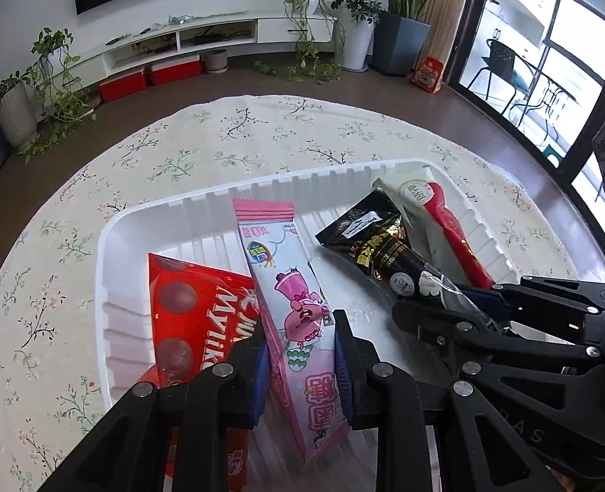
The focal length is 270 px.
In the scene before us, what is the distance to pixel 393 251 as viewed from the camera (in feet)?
0.469

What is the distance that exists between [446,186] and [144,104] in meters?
1.662

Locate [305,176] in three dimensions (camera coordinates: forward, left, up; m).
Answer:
(0.185, -0.002, 0.049)

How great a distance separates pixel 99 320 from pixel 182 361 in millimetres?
62

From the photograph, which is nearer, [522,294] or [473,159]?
[522,294]

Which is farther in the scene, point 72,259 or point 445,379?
point 72,259

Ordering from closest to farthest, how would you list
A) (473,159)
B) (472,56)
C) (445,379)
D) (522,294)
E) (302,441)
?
(302,441) → (522,294) → (445,379) → (473,159) → (472,56)

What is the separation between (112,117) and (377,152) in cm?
162.9

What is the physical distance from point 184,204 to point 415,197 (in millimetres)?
154

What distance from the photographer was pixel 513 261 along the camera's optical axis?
0.199 meters

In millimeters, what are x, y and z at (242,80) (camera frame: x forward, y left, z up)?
(1411, 371, 1028)

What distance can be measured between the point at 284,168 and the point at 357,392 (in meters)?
0.201

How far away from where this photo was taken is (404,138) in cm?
29.0

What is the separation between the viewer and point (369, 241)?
6.09 inches

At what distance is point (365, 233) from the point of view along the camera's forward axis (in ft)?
0.523

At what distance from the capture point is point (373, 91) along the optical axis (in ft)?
4.919

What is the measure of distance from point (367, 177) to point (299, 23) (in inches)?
67.78

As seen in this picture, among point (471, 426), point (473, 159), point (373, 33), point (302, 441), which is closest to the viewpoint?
point (471, 426)

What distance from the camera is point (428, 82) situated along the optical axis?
5.344ft

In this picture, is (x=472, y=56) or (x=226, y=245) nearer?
(x=226, y=245)

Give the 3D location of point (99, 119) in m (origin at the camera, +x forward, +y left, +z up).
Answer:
(1.145, 1.232, 0.777)

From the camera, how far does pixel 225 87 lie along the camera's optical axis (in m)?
1.347

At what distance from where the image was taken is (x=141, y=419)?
0.051 metres
